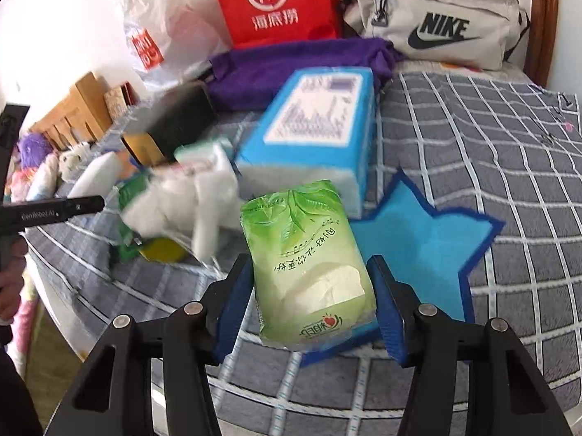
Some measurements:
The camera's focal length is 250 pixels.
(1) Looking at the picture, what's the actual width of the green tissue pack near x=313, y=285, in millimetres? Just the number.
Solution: 48
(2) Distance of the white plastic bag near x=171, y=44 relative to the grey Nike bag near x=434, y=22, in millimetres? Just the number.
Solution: 500
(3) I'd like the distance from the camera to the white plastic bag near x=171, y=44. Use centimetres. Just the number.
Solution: 39.3
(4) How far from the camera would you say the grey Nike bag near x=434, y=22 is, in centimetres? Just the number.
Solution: 32.2
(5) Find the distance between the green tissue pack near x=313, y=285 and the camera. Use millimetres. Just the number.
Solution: 99
